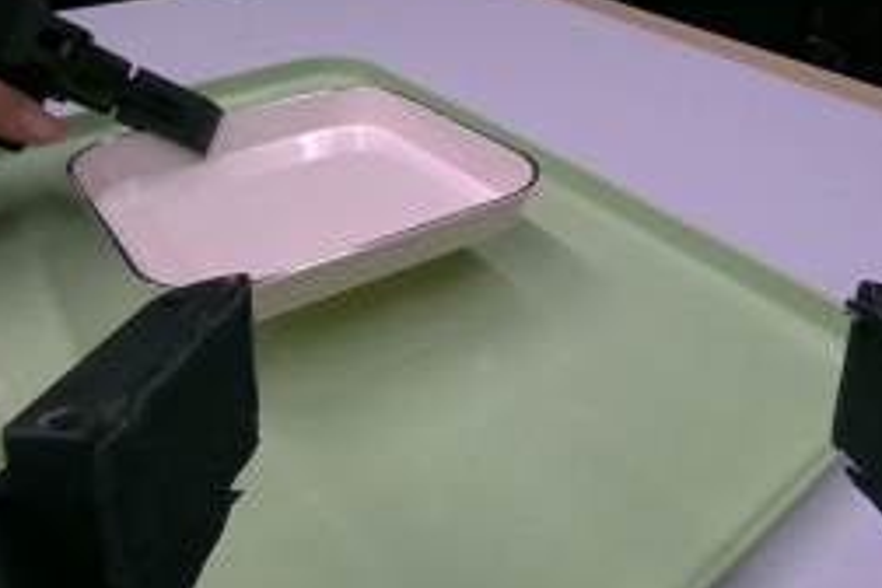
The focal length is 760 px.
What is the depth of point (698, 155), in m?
0.418
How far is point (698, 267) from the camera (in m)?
0.323
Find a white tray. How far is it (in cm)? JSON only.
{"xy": [344, 183], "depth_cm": 34.3}
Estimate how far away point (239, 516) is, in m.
0.220
